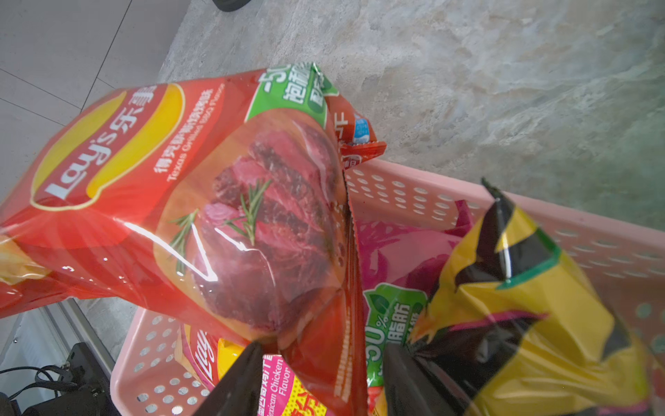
(1) In a left-to-right scan of the image, is the orange-red bag at (178, 205) met before or after the midpoint?
Solution: before
(2) Tapping the orange-red bag at (178, 205) on its right edge sends it which way, toward the centre or away from the centre of the image?
Solution: away from the centre
